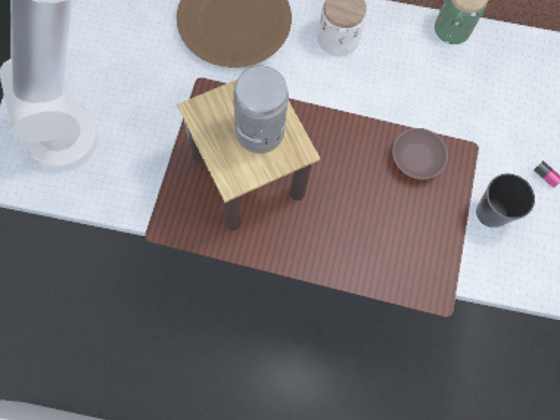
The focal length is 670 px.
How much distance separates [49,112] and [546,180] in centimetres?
90.1

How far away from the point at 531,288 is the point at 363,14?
1.933 ft

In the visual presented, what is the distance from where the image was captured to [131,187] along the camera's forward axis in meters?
1.238

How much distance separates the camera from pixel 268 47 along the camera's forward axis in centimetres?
132.7

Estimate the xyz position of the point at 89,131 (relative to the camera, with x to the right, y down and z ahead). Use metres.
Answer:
(-0.356, -0.146, 1.231)

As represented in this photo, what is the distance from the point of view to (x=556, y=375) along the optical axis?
187.6 cm

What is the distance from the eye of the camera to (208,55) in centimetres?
131.5

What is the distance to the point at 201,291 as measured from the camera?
1.904m

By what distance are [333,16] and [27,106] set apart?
22.55 inches

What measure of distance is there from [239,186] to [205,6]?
1.670ft

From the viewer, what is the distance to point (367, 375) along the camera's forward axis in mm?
1854

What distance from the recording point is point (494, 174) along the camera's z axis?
1278 millimetres

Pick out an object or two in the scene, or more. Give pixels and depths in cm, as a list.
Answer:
- cup (506,201): 124.3 cm
- bowl (420,154): 127.9 cm
- jar (462,11): 125.6 cm

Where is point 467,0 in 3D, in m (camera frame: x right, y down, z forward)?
(0.353, -0.394, 1.249)

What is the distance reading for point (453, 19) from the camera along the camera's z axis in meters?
1.286
